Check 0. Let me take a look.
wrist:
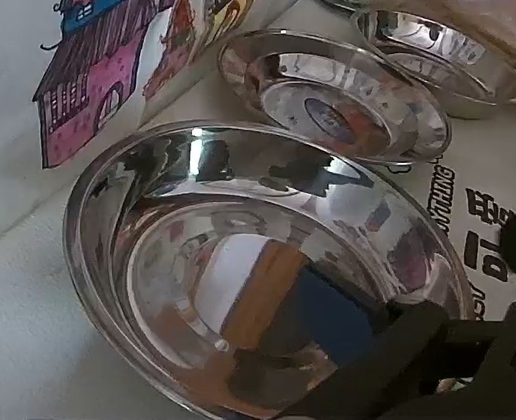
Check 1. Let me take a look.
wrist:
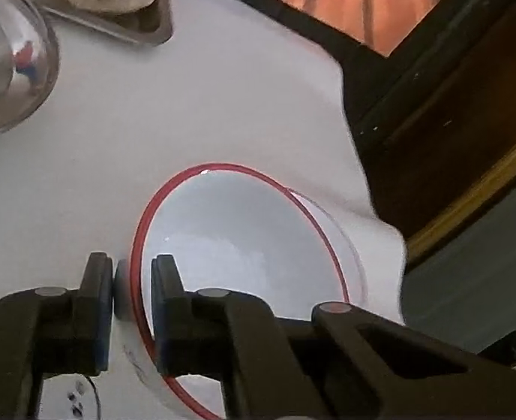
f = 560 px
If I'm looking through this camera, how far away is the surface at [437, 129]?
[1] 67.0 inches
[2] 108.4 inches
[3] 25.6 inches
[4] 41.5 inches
[4]
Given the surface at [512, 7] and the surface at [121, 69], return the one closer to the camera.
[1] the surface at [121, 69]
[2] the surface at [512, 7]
[1]
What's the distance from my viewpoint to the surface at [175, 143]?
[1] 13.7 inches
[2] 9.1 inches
[1]
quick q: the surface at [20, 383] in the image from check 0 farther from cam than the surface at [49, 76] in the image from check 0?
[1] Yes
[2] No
[2]
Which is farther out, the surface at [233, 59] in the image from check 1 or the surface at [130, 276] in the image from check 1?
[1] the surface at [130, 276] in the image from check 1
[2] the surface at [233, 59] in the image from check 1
[2]
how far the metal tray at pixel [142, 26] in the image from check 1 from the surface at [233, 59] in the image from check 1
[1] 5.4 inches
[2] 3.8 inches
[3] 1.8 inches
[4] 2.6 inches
[2]
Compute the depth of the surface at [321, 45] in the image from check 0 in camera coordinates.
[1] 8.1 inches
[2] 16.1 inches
[2]
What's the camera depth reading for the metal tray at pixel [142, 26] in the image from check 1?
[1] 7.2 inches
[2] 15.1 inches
[2]
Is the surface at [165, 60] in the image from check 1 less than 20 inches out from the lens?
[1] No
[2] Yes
[2]
